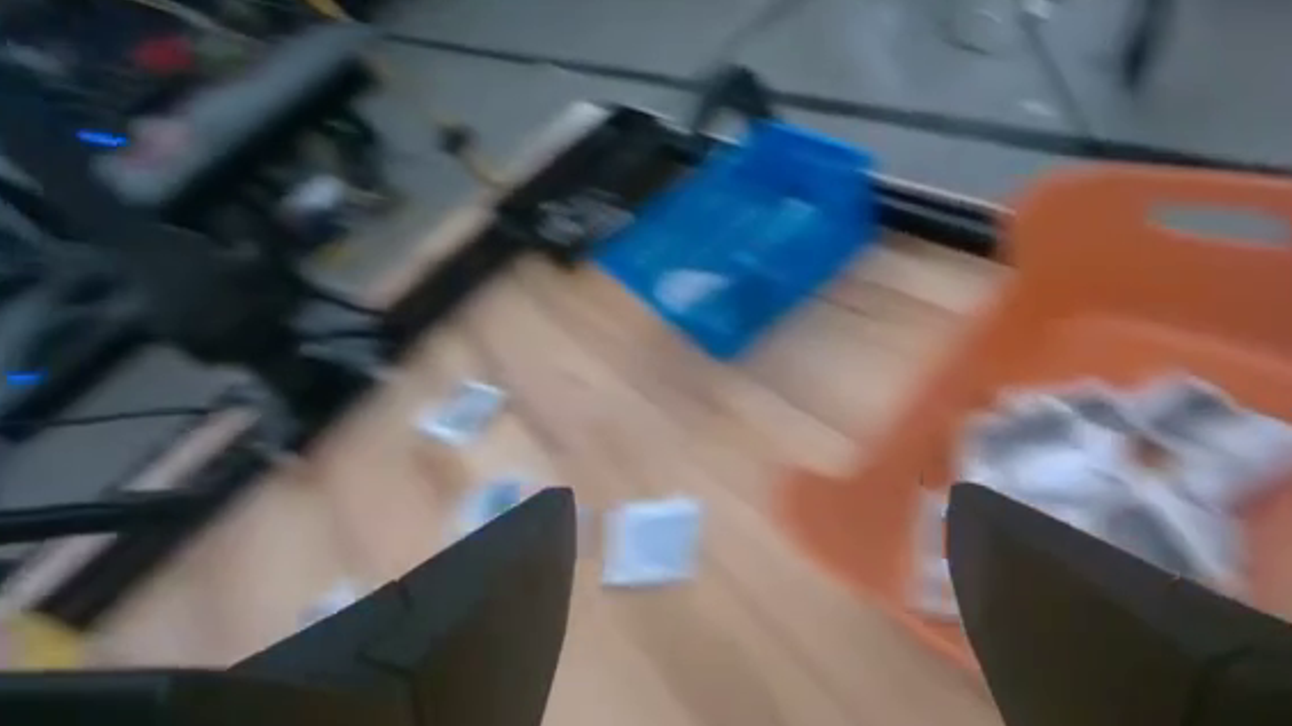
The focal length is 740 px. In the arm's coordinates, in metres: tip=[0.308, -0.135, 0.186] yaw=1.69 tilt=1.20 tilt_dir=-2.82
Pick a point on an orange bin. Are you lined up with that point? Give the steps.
Orange bin: pixel (1139, 301)
Where the gripper would land, going straight down: below the image
Gap right in the image: about 0.116 m
Gap up in the image: about 0.193 m
Image right, in the arm's axes = (cos(yaw), sin(yaw)) = (cos(1.69), sin(1.69)) = (-0.119, 0.993)
Image up, in the arm's axes = (-sin(yaw), cos(yaw)) = (-0.993, -0.119)
Move = gap right * image right + gap up * image up = 0.116 * (-0.119, 0.993) + 0.193 * (-0.993, -0.119) = (-0.205, 0.092) m
New position = tip + move = (0.308, -0.135) + (-0.205, 0.092) = (0.103, -0.043) m
Distance to move = sqrt((-0.205)^2 + 0.092^2) = 0.225 m
Lined up (within 0.02 m)? 0.225 >= 0.02, so no
